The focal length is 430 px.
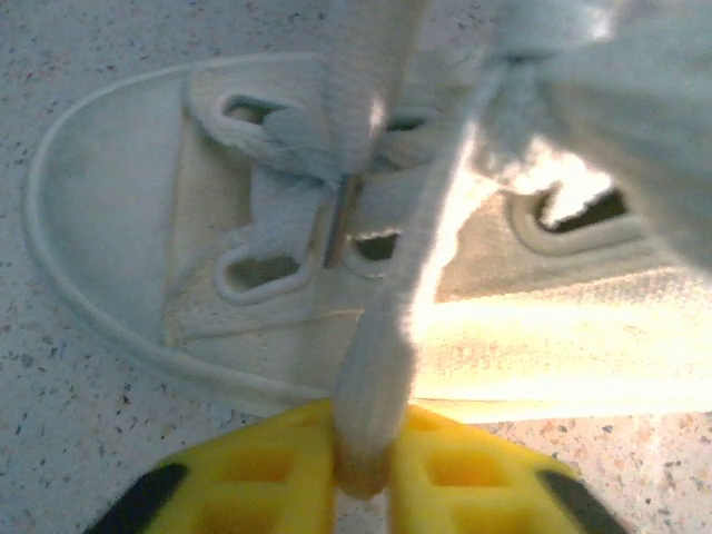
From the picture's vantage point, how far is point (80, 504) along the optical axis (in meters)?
0.134

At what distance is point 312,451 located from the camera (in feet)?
0.227

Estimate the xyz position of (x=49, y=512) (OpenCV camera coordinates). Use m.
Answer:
(-0.096, 0.077, 0.135)

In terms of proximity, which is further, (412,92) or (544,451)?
(544,451)

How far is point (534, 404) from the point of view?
8.8 centimetres

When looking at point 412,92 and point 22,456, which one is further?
point 22,456

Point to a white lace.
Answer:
(384, 335)

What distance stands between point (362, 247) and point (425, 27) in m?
0.114

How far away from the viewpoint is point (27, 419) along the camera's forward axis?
14.2 cm

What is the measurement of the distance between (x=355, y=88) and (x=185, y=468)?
63 millimetres

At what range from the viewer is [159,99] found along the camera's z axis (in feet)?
0.334

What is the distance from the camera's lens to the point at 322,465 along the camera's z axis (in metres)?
0.067

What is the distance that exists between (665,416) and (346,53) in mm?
128

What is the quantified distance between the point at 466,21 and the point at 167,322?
0.142 metres

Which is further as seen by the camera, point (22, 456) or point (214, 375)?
point (22, 456)

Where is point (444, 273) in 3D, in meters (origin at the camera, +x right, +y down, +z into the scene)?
(0.014, 0.001, 0.070)

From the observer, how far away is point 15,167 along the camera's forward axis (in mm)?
163

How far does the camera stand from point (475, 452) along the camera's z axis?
7.1 cm
